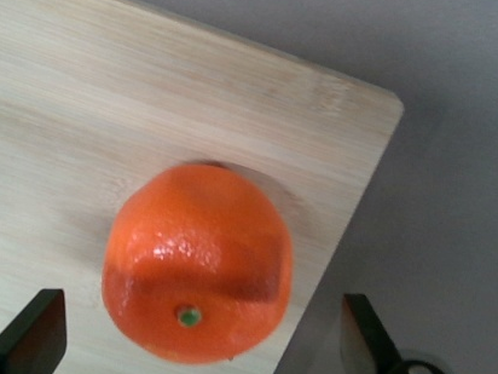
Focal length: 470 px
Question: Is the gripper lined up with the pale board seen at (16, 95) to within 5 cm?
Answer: No

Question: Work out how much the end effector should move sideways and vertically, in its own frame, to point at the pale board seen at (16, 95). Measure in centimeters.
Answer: The in-plane displacement from the gripper axis to the pale board seen at (16, 95) amounts to 8.2 cm to the left and 7.9 cm up.

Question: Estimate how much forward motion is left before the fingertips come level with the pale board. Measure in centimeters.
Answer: The pale board lies ahead of the gripper tips, along the gripper axis, by 4.0 cm.

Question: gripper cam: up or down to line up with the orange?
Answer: For the jaws to point directly at the orange, the camera frame direction is up.

